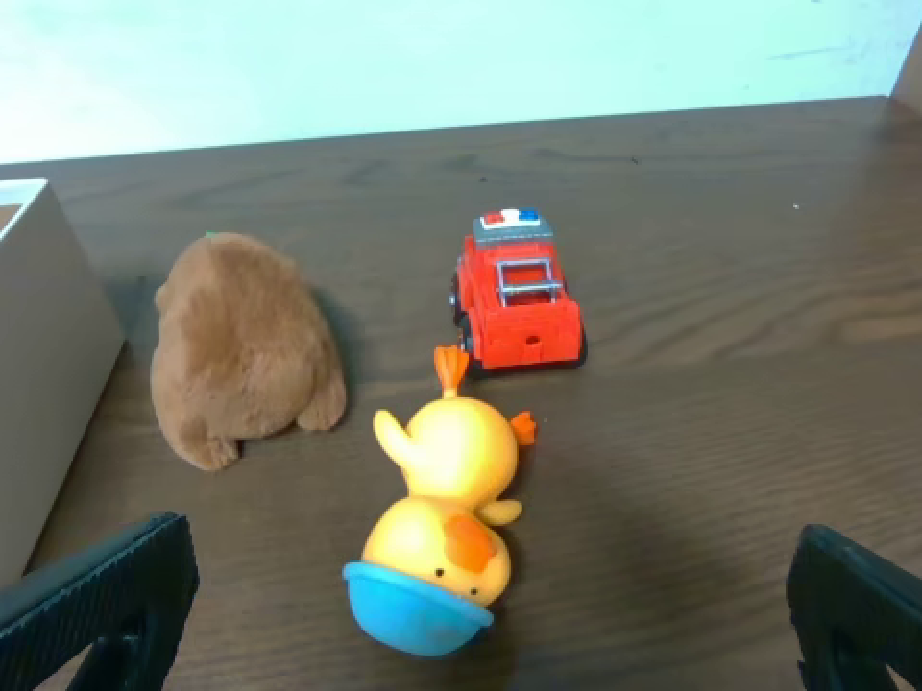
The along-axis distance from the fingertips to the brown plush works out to 17.4 cm.
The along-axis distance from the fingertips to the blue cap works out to 7.6 cm.
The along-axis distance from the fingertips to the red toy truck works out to 21.3 cm.
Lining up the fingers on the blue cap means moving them 2.1 cm to the left and 9.2 cm down.
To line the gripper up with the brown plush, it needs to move 10.8 cm to the left.
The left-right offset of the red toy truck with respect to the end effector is 1.6 cm to the right.
